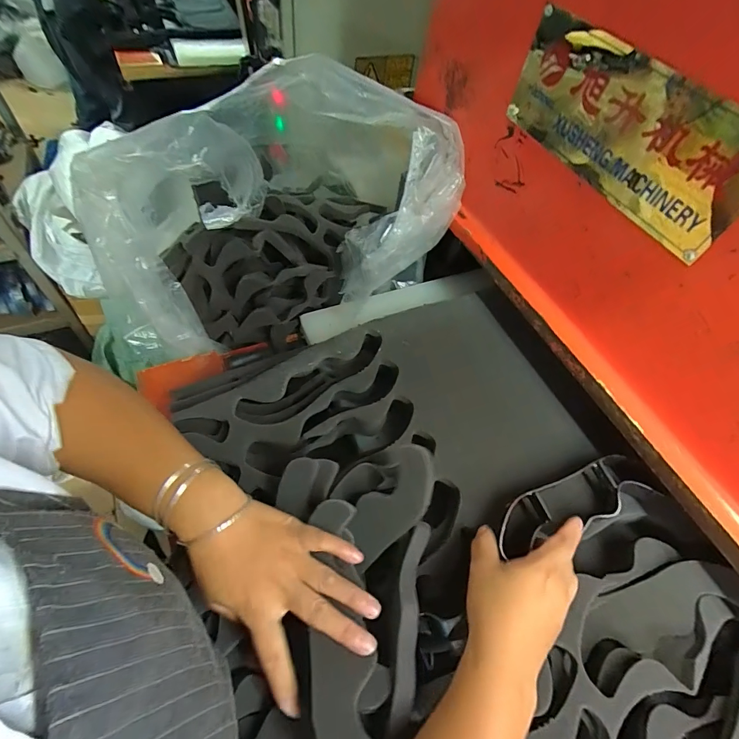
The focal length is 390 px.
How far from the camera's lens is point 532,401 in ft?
1.607

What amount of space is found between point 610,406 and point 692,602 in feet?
0.657

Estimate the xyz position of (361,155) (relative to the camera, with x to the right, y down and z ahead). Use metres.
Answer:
(-0.013, -0.358, 0.654)

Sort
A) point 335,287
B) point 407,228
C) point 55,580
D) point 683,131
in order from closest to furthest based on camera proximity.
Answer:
point 55,580 → point 683,131 → point 407,228 → point 335,287

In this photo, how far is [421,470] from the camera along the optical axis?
1.236 feet

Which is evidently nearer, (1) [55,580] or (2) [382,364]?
(1) [55,580]

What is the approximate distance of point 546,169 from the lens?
444 mm

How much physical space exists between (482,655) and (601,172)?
445 millimetres

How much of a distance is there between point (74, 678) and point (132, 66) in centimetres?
125.3

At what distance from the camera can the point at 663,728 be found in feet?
1.052

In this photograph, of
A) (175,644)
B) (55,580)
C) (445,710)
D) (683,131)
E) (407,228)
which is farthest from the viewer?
(407,228)

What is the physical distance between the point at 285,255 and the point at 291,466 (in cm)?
36.3

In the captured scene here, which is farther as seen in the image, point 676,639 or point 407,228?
point 407,228

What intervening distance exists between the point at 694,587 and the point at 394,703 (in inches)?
12.56

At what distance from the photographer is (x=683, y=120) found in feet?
1.032

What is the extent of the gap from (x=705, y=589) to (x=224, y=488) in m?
0.472

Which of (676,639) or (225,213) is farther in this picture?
(225,213)

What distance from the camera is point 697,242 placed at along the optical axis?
33.4cm

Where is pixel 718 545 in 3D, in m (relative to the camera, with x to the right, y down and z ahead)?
(0.332, 0.168, 0.371)

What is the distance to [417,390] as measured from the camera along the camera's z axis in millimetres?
497

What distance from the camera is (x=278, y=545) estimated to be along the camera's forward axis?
331 mm

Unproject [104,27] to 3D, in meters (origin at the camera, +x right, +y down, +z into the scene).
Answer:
(-0.628, -0.812, 0.926)

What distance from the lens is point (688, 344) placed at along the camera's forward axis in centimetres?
36.0
